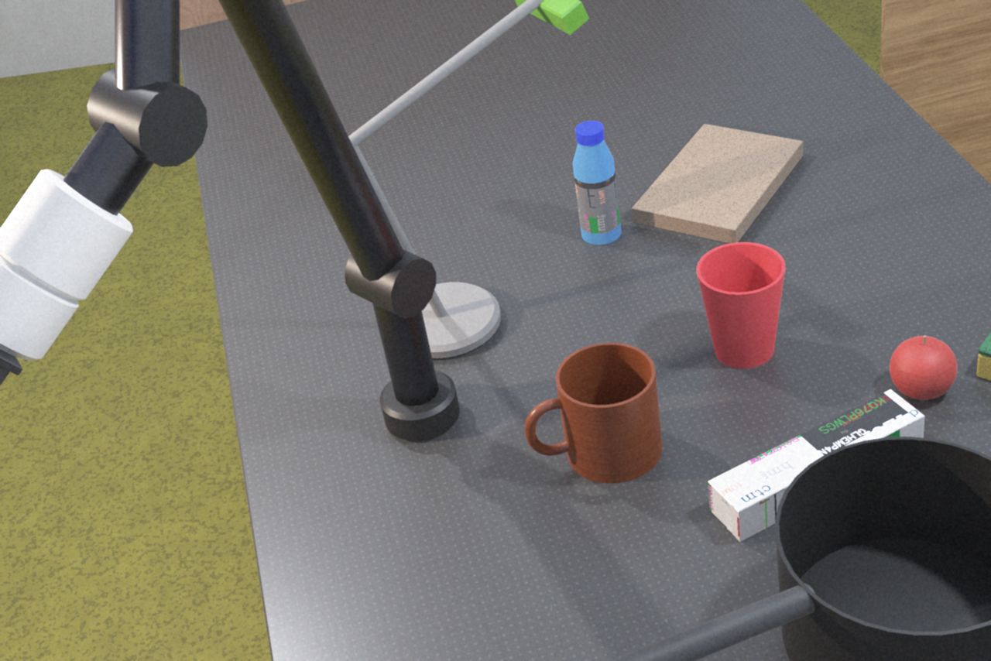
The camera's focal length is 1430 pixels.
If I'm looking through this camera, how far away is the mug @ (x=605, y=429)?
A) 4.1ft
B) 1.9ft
A
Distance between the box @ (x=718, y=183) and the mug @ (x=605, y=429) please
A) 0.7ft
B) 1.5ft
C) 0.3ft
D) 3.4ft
B
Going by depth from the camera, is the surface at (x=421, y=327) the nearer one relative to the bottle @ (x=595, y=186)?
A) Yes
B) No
A
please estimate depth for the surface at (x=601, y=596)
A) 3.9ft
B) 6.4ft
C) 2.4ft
A
